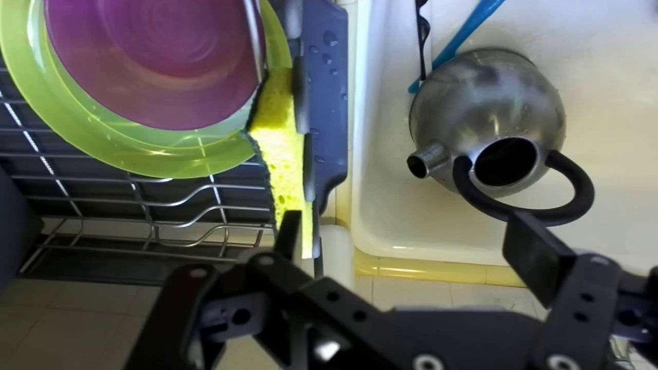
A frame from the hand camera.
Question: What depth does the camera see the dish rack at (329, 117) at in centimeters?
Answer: 36 cm

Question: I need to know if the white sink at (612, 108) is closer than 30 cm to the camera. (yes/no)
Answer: no

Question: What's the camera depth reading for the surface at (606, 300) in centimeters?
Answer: 9 cm

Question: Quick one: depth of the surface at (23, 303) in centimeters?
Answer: 48 cm

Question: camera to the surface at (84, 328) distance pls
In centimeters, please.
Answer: 48 cm

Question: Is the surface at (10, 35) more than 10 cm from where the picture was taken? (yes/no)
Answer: yes

